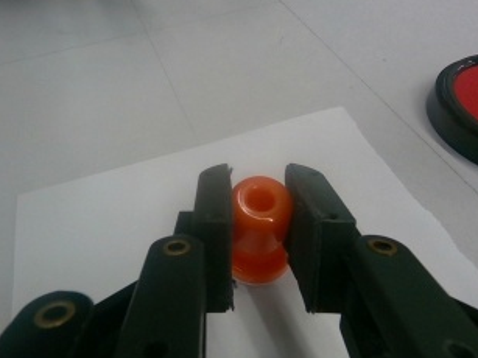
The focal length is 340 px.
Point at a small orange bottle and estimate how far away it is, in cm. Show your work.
Pixel: (262, 198)
Endpoints: (262, 176), (262, 284)
Apparent size = 284 - 176 = 108 px
Physical size ≈ 3.1 cm
Distance = focal length * physical size / apparent size = 340 * 3.1 / 108 = 9.8 cm
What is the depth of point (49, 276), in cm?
11.6
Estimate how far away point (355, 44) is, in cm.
19.4
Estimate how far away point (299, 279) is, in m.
0.083
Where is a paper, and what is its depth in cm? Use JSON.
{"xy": [92, 220], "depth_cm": 12.9}
